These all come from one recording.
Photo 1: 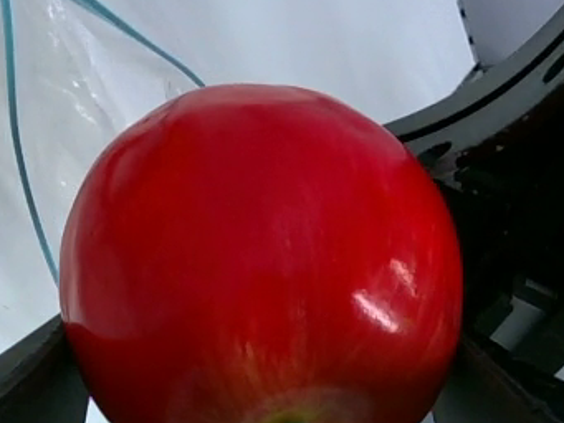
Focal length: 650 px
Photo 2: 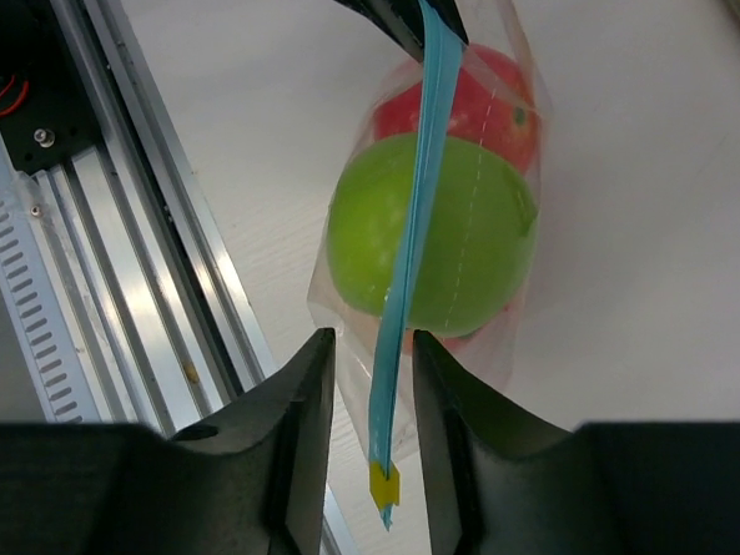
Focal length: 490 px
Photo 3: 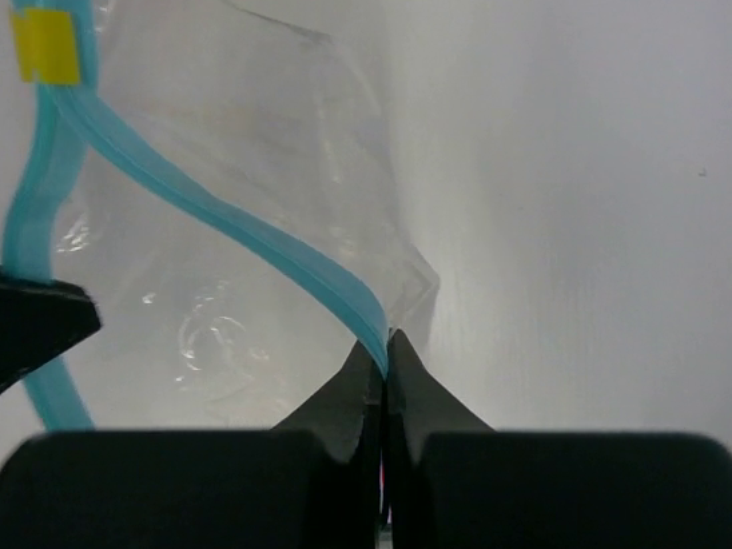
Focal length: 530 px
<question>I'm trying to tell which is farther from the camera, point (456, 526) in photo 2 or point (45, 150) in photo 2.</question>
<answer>point (45, 150) in photo 2</answer>
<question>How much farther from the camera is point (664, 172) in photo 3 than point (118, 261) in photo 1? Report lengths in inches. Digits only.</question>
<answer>8.7</answer>
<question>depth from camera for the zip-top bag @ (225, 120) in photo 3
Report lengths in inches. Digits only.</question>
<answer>13.1</answer>
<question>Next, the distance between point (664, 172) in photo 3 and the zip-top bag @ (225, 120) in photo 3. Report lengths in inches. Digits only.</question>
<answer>11.1</answer>
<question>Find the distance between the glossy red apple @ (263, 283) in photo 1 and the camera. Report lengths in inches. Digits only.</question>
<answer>3.9</answer>
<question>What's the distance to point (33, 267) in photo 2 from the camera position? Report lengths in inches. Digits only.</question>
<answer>14.3</answer>
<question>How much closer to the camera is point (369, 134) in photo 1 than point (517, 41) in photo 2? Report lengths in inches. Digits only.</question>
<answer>8.0</answer>
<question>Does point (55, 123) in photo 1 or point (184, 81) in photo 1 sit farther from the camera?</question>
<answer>point (184, 81) in photo 1</answer>
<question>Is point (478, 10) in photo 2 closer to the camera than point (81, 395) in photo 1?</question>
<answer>No.</answer>
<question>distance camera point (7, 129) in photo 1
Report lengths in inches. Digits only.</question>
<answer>11.6</answer>
